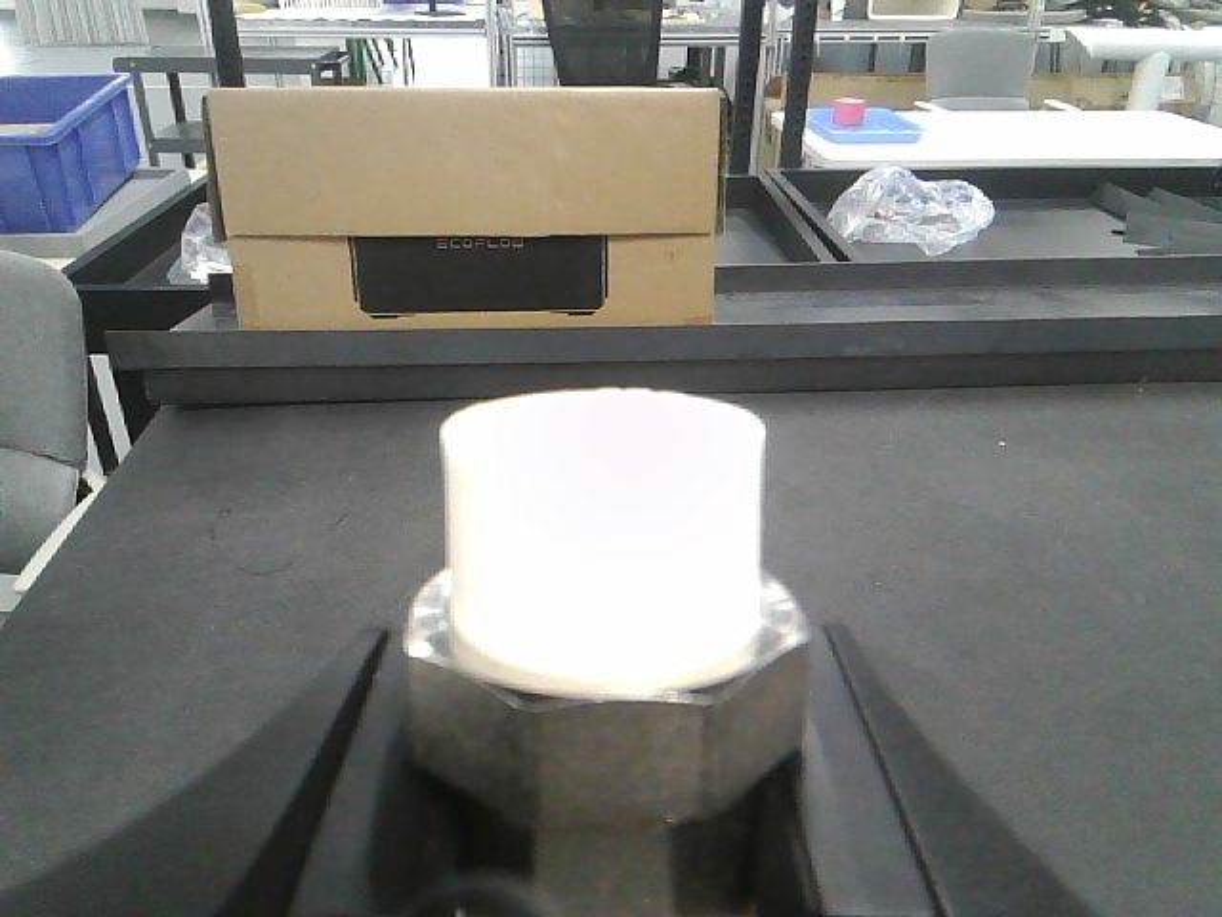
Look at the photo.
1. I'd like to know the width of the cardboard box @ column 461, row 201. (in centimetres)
21.8 centimetres
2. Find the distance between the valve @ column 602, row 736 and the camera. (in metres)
0.081 metres
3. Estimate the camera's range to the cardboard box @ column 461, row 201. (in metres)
0.877 metres
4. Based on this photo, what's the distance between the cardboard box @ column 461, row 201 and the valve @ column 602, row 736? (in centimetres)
83.7 centimetres
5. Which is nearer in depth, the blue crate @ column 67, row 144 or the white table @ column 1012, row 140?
The blue crate
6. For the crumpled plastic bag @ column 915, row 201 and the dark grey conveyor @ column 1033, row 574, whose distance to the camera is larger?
The crumpled plastic bag
